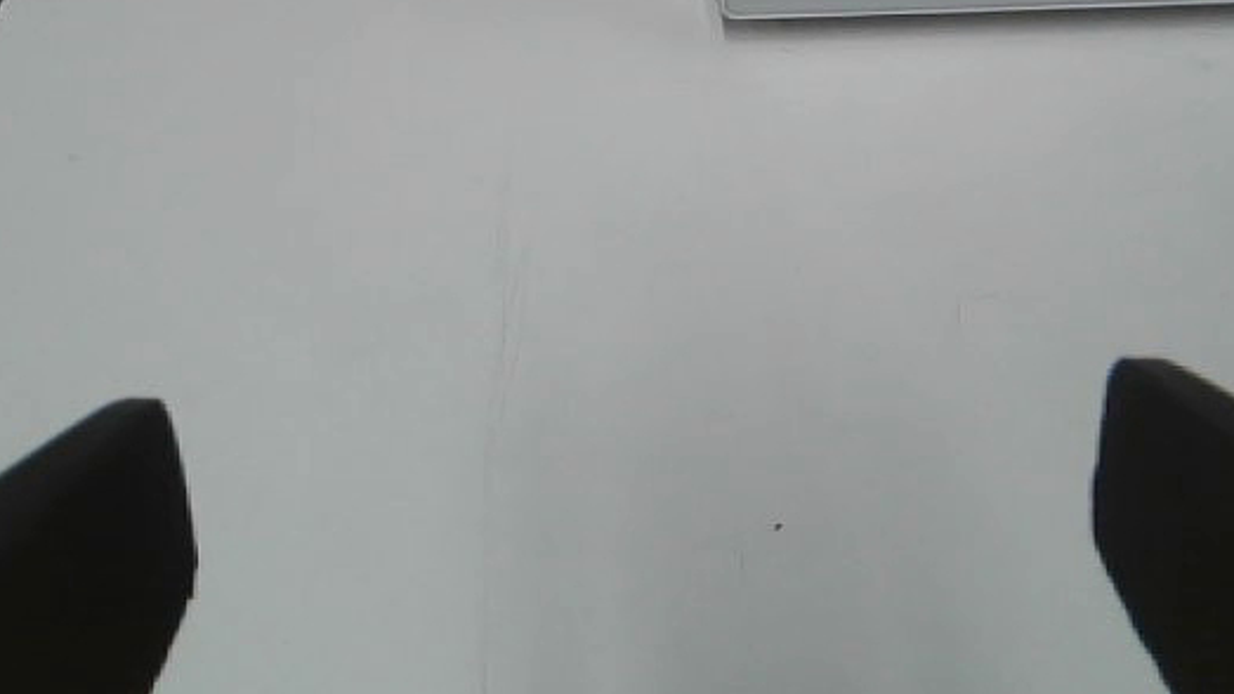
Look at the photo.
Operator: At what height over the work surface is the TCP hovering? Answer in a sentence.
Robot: The drop is 0.252 meters.
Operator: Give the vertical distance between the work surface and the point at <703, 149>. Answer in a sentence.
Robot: Its height is 0.000 meters.
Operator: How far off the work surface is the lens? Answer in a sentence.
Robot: The camera is at 0.364 meters.
